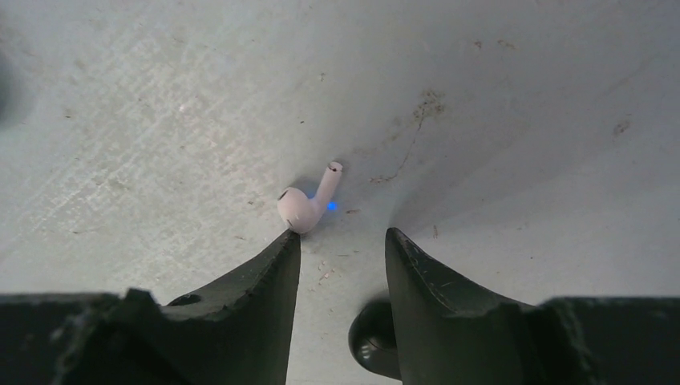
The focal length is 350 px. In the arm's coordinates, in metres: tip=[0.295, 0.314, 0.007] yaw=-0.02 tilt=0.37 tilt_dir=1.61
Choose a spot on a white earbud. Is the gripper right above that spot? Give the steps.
White earbud: pixel (301, 207)
Where the gripper would land: (341, 233)
Offset right in the image ≈ -0.016 m
Offset up in the image ≈ 0.017 m
Image right, in the arm's axes = (cos(yaw), sin(yaw)) = (cos(-0.02), sin(-0.02)) = (1.000, -0.020)
Image up, in the arm's axes = (-sin(yaw), cos(yaw)) = (0.020, 1.000)
Move = offset right × image right + offset up × image up = -0.016 × (1.000, -0.020) + 0.017 × (0.020, 1.000) = (-0.016, 0.017) m
New position = tip + move = (0.295, 0.314) + (-0.016, 0.017) = (0.279, 0.331) m
Distance to move = √((-0.016)² + 0.017²) = 0.023 m
Lined up (within 0.02 m)? 0.023 ≥ 0.02, so no
